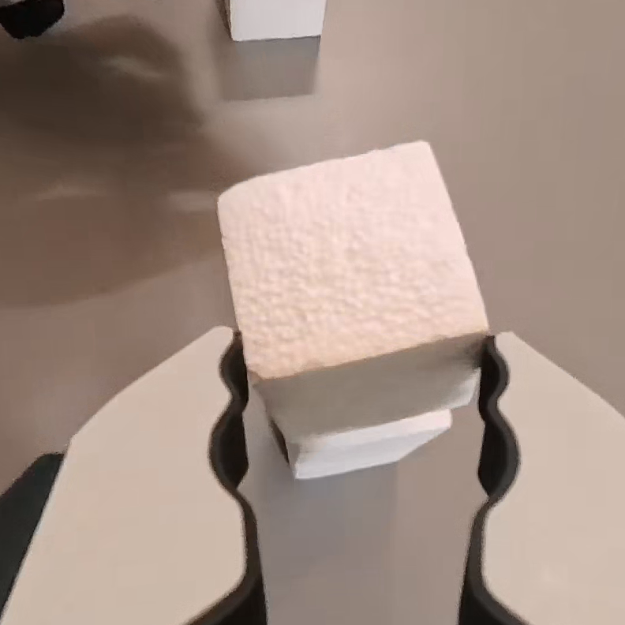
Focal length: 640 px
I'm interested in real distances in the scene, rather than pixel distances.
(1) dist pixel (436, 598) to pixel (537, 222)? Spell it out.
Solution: One hundred ninety-seven millimetres.
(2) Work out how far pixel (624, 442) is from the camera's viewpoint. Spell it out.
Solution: Ninety-two millimetres.
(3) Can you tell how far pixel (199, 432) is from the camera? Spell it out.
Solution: Ninety-eight millimetres.
